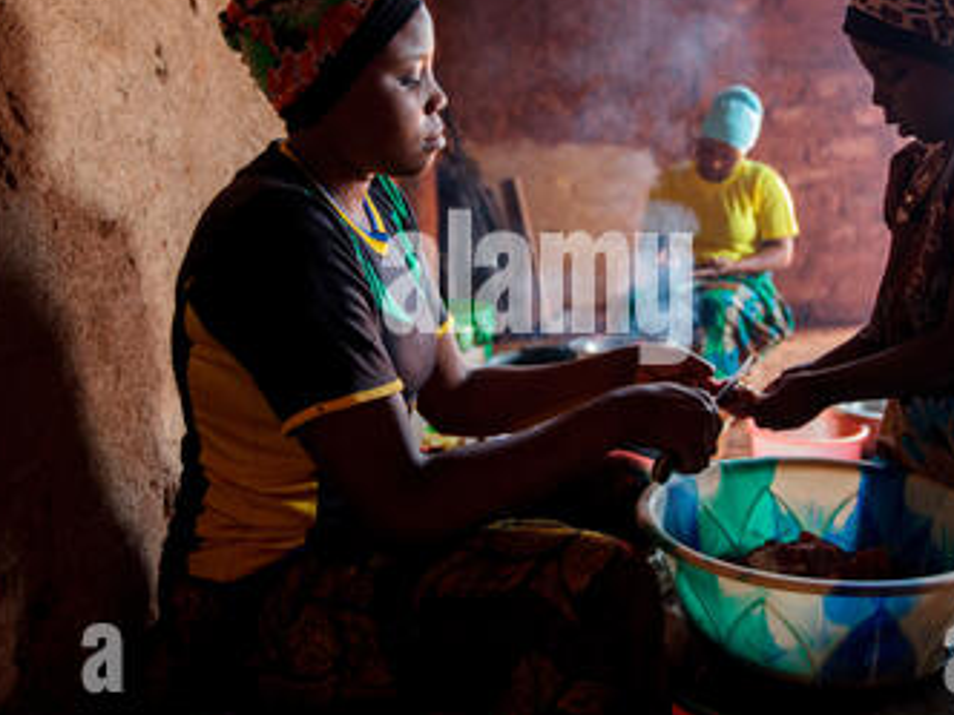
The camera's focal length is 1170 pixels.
The range from the camera to the dark t-shirt at column 283, row 357 is 1.27 m.
When the spot at column 53, row 259 and the colorful skirt at column 443, row 624 are compared by camera distance, the farther is the spot at column 53, row 259.
The spot at column 354, row 624 is at a depth of 1.30 m.
The distance between the lens and the spot at column 87, row 116 is 1.57 m.
The distance from the camera to the spot at column 432, row 526 is 1.30 m.
Measured point to point, the dark t-shirt at column 283, row 357 and the spot at column 53, row 259 are 0.42 m apart.
